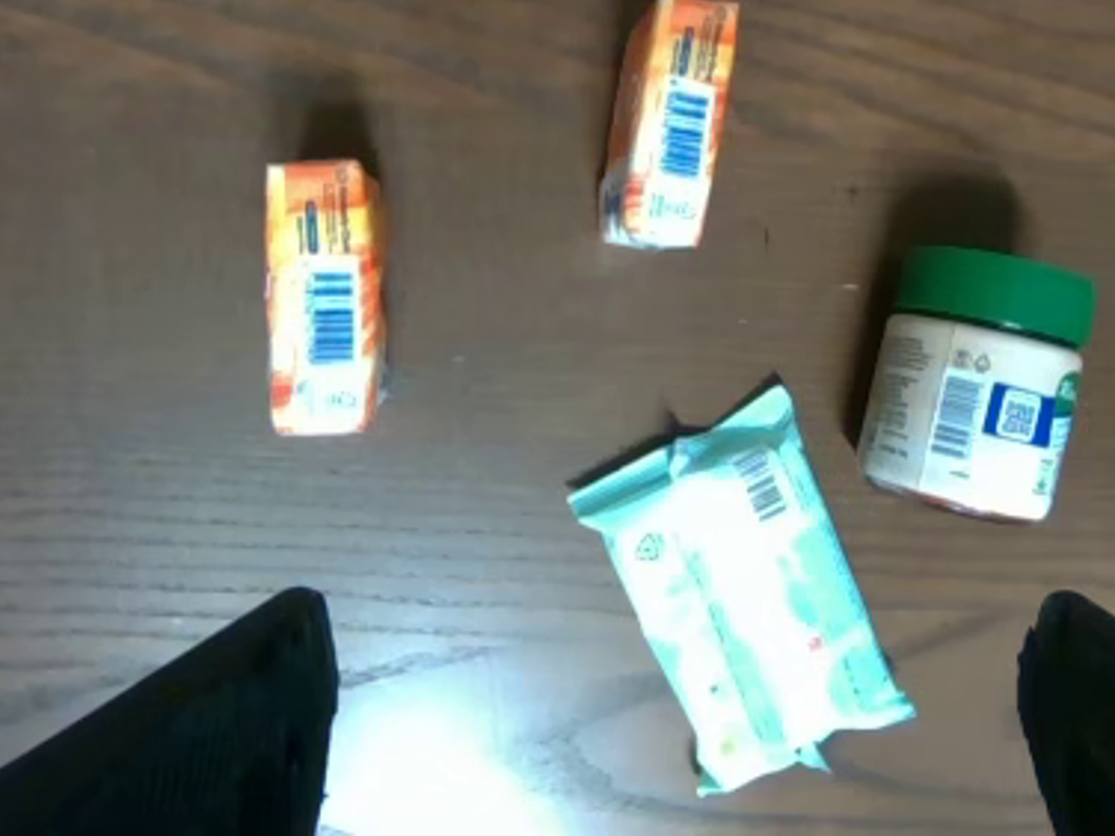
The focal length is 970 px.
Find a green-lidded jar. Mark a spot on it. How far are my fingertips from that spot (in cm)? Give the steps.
Where the fingertips would meet: at (661, 644), depth ≈ 9.5 cm
Green-lidded jar: at (991, 321), depth ≈ 30.8 cm
Forward = object depth - fingertip depth = 30.8 - 9.5 = 21.3 cm
Right of the fingertips ≈ 10.3 cm
Down from the fingertips ≈ -2.8 cm
Total distance = sqrt(forward^2 + right^2 + down^2) = sqrt(21.3^2 + 10.3^2 + (-2.8)^2) = 23.8 cm
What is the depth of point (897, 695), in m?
0.353
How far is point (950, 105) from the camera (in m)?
0.370
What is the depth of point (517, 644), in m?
0.331
